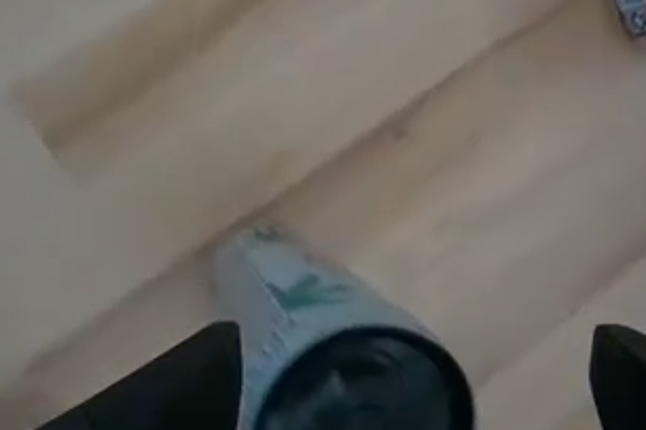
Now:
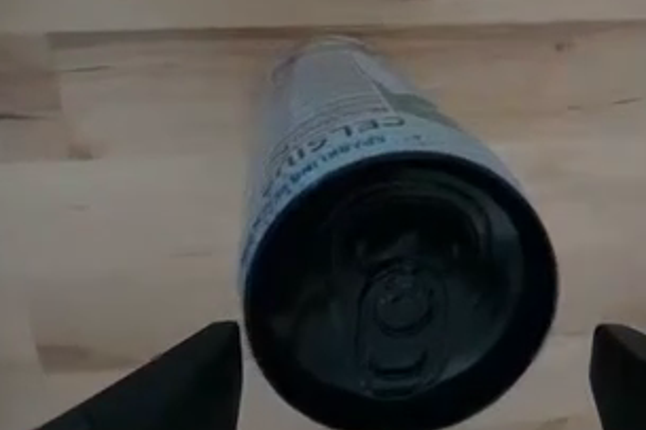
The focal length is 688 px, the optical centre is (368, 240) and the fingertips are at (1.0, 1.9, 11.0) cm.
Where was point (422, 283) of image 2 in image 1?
[369, 412]
